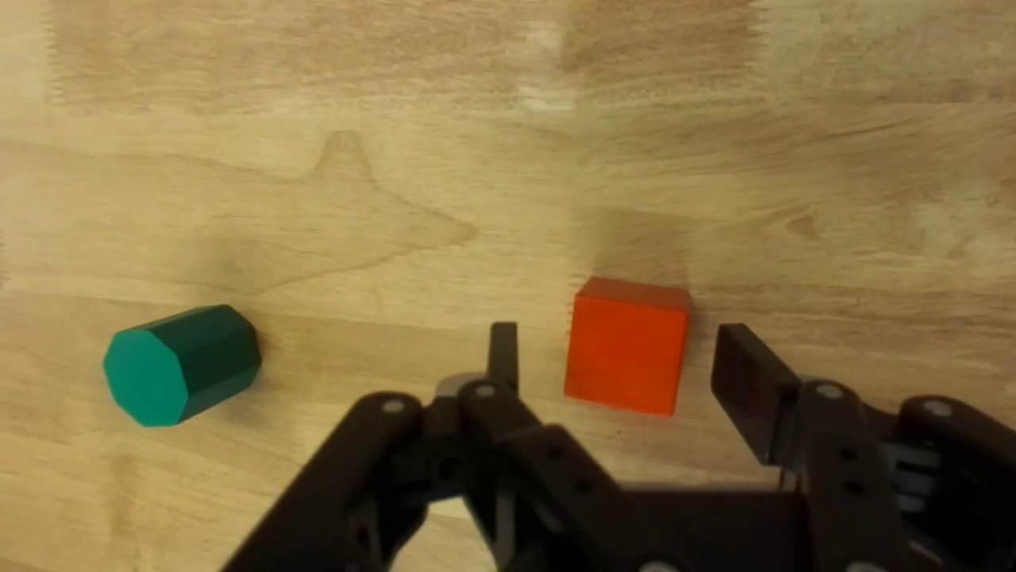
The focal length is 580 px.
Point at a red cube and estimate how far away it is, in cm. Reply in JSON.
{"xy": [625, 349], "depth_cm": 16.7}
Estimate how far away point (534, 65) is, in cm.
18.6
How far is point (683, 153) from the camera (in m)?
0.179
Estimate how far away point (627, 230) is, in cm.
18.9
